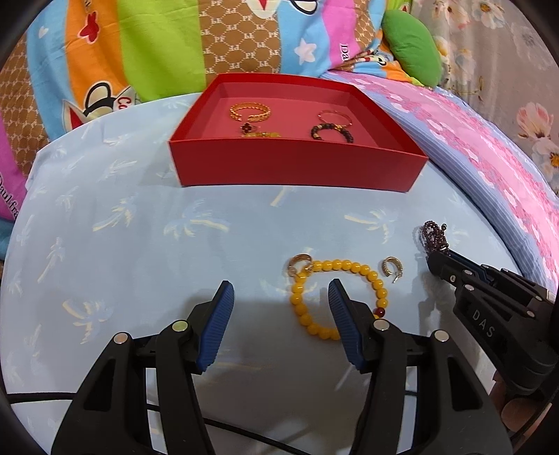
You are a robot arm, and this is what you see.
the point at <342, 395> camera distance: 9.5 cm
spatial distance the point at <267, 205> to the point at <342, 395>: 15.2 cm
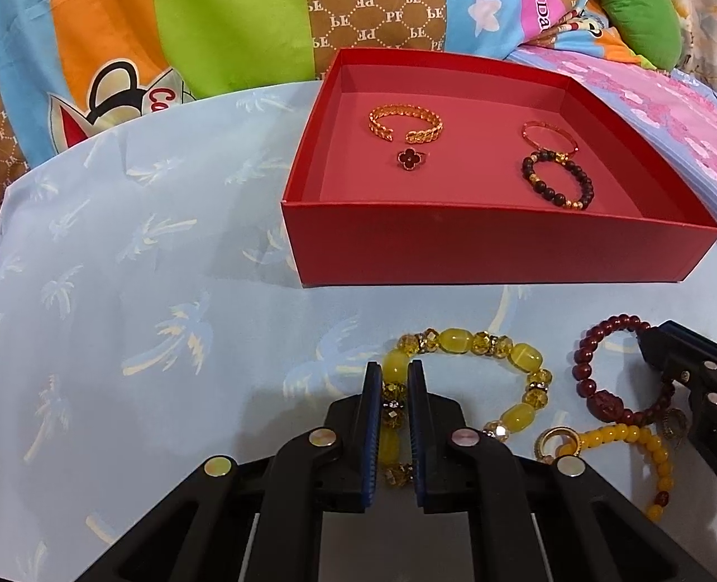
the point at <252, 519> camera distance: 6.8 cm
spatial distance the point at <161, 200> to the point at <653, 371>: 32.0 cm
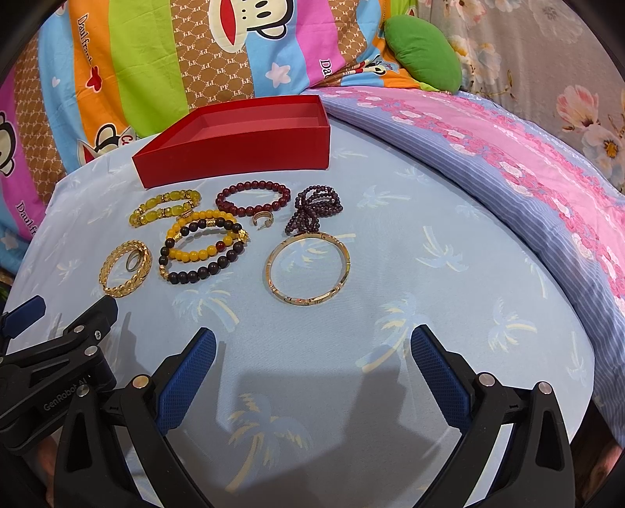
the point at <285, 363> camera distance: 11.8 cm
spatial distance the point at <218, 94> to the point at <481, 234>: 50.4 cm
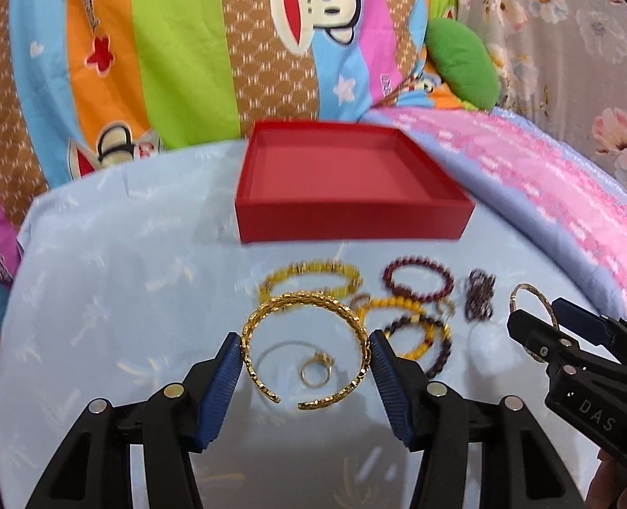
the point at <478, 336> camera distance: 19.9 cm
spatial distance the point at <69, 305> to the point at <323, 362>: 24.8 cm
